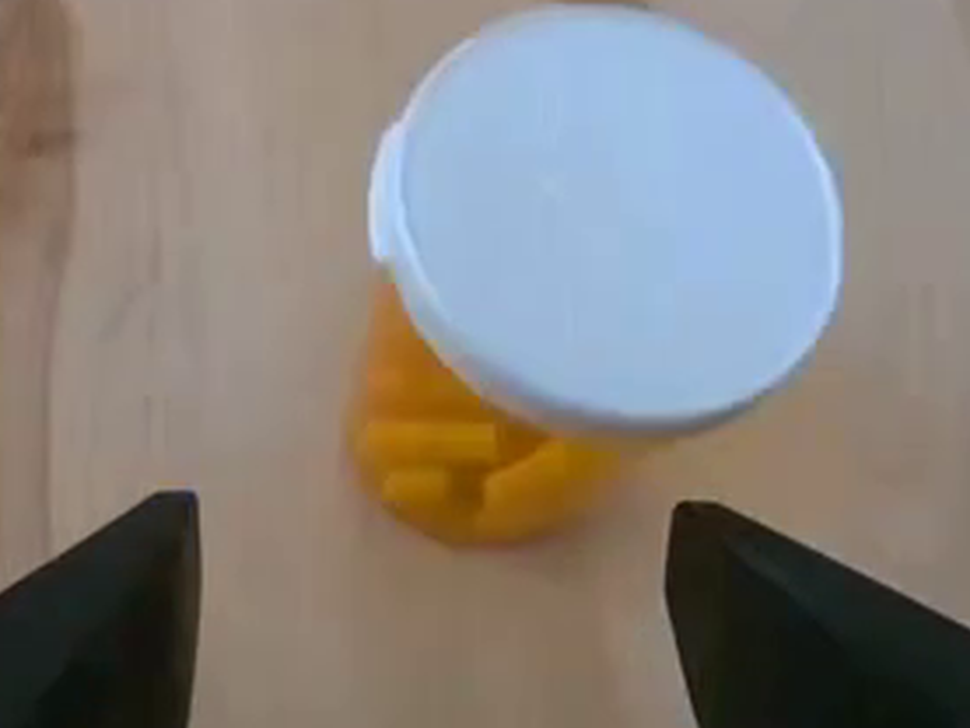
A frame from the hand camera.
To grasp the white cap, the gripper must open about 1.9 inches.
